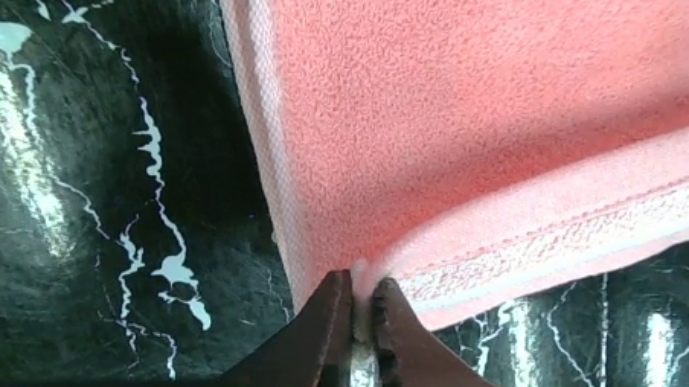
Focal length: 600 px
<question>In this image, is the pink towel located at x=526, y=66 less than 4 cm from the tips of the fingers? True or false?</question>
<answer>false</answer>
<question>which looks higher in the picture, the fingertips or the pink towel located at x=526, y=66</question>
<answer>the pink towel located at x=526, y=66</answer>
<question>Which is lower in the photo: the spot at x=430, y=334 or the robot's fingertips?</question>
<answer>the spot at x=430, y=334</answer>
